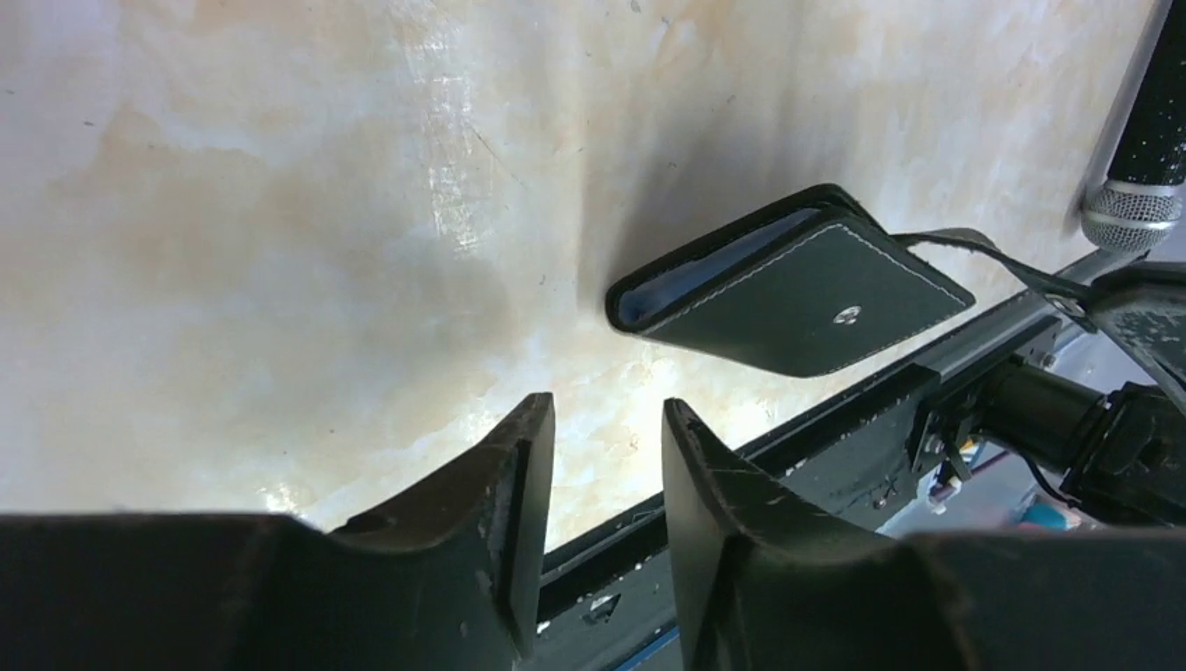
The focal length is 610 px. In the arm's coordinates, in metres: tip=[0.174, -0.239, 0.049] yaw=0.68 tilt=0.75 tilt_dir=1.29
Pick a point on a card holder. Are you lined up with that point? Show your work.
Card holder: pixel (772, 271)
Going straight down, the gripper lands at: (524, 354)
Offset right in the image ≈ 0.055 m
Offset up in the image ≈ 0.026 m
Image right, in the arm's axes = (cos(yaw), sin(yaw)) = (cos(0.68), sin(0.68)) = (0.778, 0.629)
Image up, in the arm's axes = (-sin(yaw), cos(yaw)) = (-0.629, 0.778)
Move = offset right · image right + offset up · image up = 0.055 · (0.778, 0.629) + 0.026 · (-0.629, 0.778) = (0.026, 0.055) m
Goal = tip + move = (0.174, -0.239) + (0.026, 0.055) = (0.200, -0.184) m
Length of the move = √(0.026² + 0.055²) = 0.061 m
Lined up (within 0.02 m)? 0.061 ≥ 0.02, so no
